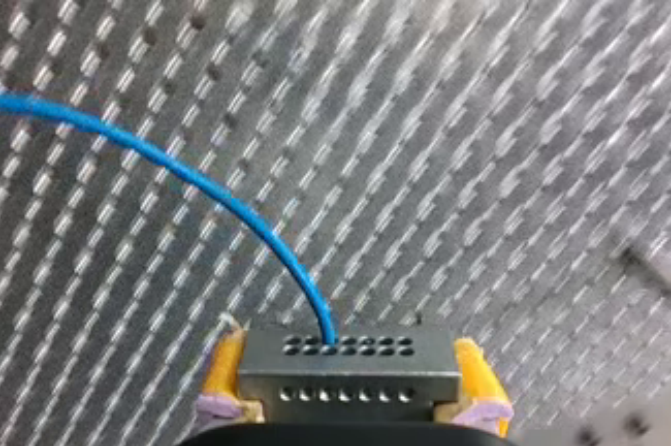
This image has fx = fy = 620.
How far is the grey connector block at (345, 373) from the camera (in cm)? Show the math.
True span ~ 4.2 cm
Endpoints: (232, 373), (459, 373)
Span in the image = 459 - 232 = 227 px
Depth = focal length * true span / span in the image = 620 * 4.2 / 227 = 11.5 cm
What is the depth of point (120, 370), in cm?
32.4
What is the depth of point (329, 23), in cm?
25.1
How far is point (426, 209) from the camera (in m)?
0.295
